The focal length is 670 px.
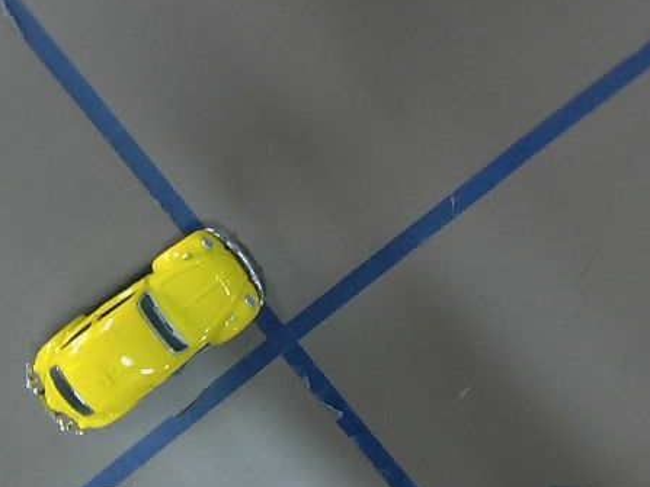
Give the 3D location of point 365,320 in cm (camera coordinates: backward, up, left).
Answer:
(-31.6, -3.6, -1.9)

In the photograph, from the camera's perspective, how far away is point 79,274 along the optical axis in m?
0.30

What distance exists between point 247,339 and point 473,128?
0.461 ft

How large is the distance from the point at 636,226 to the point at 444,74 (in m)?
0.11

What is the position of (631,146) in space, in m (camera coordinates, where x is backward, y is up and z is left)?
(-0.314, 0.044, -0.138)

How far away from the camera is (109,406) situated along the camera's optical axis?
278 millimetres

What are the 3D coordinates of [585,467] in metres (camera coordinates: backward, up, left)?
(-0.331, -0.108, -0.125)

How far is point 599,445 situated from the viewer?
330 millimetres

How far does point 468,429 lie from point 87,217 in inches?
8.07

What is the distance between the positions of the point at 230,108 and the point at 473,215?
120 millimetres

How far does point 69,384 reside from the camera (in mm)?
275

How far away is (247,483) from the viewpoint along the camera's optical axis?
32.1 cm

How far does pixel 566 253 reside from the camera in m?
0.32

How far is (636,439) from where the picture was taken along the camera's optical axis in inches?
13.03

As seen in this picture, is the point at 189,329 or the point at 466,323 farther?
the point at 466,323

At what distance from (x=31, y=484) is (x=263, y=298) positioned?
0.14m

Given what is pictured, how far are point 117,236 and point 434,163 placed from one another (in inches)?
5.83

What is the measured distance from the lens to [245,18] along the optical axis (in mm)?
297

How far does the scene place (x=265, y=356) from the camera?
12.41 inches

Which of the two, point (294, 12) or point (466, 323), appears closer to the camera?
point (294, 12)
